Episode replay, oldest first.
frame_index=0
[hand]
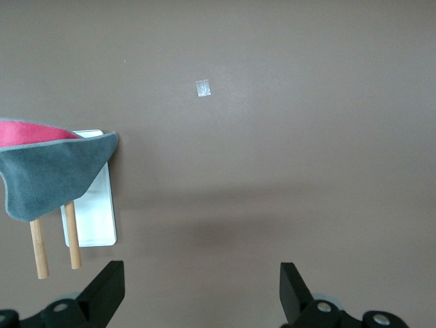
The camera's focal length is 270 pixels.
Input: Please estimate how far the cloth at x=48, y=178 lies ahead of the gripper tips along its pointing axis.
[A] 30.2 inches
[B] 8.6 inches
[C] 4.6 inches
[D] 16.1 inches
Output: [B] 8.6 inches
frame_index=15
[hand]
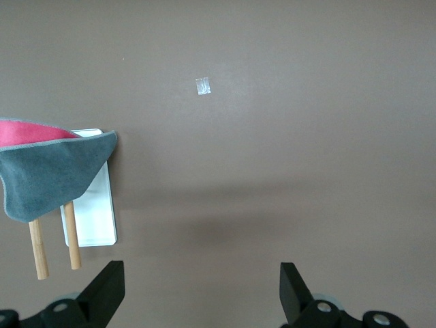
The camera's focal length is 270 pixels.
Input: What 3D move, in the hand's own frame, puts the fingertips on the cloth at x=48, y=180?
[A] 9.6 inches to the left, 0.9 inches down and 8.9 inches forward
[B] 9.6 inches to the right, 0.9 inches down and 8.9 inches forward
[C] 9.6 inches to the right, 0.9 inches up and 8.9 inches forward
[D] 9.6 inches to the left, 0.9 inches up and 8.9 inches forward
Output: [D] 9.6 inches to the left, 0.9 inches up and 8.9 inches forward
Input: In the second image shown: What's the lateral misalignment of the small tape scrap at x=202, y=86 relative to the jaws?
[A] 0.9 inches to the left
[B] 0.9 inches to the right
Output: [A] 0.9 inches to the left
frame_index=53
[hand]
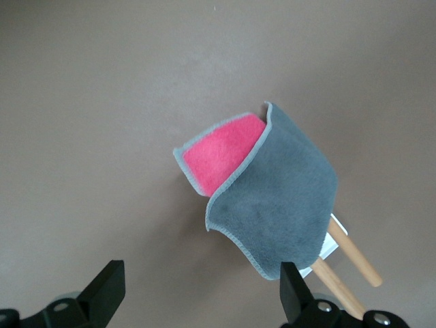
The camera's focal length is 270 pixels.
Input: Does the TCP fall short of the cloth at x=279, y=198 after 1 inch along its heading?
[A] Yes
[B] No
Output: [A] Yes
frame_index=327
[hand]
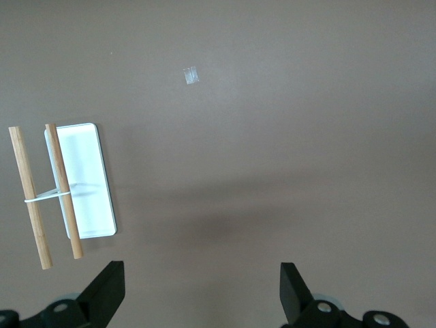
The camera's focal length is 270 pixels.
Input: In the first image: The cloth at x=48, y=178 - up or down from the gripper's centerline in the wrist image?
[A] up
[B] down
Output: [A] up
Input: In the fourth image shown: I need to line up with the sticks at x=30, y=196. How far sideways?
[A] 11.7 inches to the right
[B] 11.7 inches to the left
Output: [B] 11.7 inches to the left
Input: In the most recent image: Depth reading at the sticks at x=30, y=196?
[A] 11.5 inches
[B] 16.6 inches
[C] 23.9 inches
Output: [B] 16.6 inches
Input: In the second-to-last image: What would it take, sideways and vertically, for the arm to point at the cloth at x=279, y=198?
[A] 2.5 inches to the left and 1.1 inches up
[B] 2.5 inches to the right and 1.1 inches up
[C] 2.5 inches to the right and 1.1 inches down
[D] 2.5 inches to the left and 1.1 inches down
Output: [B] 2.5 inches to the right and 1.1 inches up
